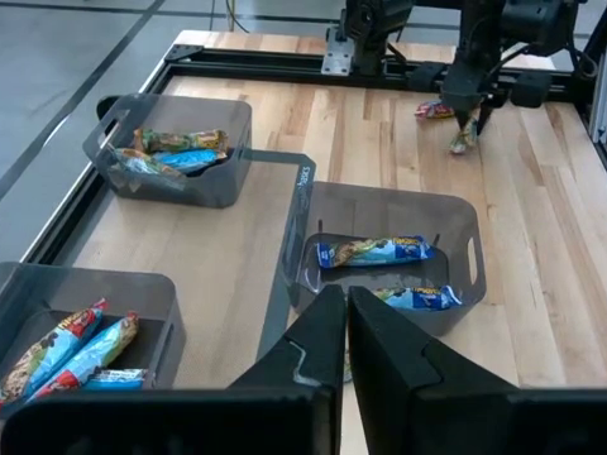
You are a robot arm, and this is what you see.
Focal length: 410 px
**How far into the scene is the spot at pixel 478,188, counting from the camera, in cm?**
Around 56.9 cm

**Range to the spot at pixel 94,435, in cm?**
Around 3.6 cm

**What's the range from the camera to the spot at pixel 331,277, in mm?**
Around 473 mm

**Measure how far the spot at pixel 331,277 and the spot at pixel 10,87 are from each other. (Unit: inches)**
Around 99.4 in

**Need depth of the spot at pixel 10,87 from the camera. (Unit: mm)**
Around 2227 mm

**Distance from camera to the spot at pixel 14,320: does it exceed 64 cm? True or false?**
False

